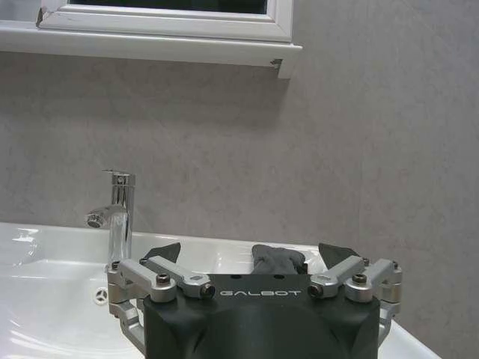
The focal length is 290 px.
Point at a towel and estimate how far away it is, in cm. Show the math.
Pixel: (278, 259)
Edge pixels: (252, 259), (304, 259)
Apparent size = 304 - 252 = 52 px
Real size ~ 10.1 cm
Depth = focal length * real size / apparent size = 290 * 10.1 / 52 = 56.3 cm
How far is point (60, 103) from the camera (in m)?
0.661
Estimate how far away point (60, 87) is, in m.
0.664
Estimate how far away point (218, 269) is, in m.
0.592
